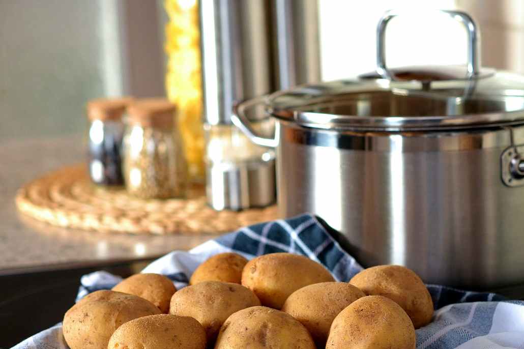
camera depth of the cooking pot seen at 440,167 (mm) = 915
farthest of the potato seen at 263,348 and the glass spice jar seen at 153,151 = glass spice jar
closer to viewer the glass pot lid seen at 427,97 vs the pile of potato seen at 251,323 = pile of potato
the round straw placemat seen at 125,209 camera depth (mm) = 1348
distance camera to the spot at 22,299 (mm) = 1017
nearer to lens (the spot at 356,245 / the spot at 155,200) = spot at 356,245
